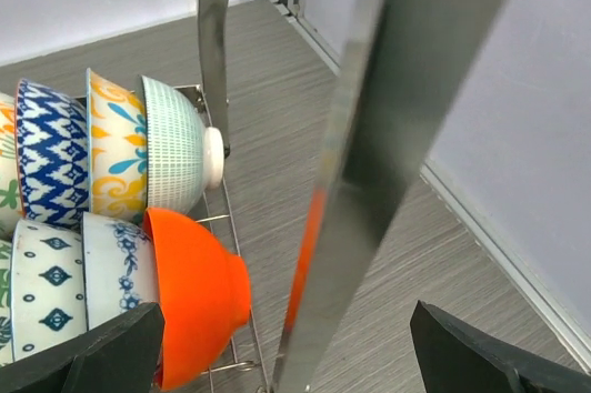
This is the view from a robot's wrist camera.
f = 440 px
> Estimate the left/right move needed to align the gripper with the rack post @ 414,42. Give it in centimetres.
2 cm right
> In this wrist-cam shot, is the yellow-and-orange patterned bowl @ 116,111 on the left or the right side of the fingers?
Left
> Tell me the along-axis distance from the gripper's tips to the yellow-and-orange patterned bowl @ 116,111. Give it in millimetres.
Approx. 169 mm
